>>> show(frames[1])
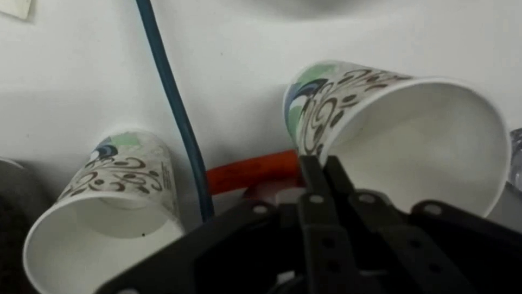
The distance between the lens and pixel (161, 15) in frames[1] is 27.0 centimetres.
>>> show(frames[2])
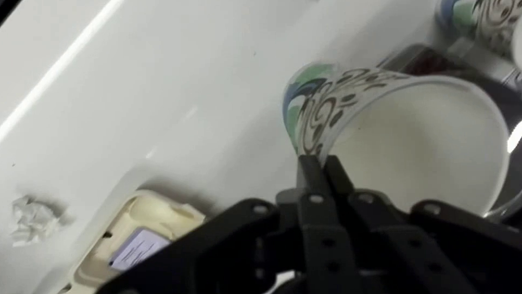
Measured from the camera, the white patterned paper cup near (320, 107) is 19.6 centimetres away.
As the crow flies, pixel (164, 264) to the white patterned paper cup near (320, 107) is 12.2 centimetres.
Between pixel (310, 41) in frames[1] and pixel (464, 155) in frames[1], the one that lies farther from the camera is pixel (310, 41) in frames[1].
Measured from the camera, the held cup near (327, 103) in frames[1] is 19.5 centimetres away.
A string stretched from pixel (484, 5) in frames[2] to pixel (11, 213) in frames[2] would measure 49.9 centimetres.
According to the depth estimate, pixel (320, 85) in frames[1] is 22.5 centimetres from the camera.
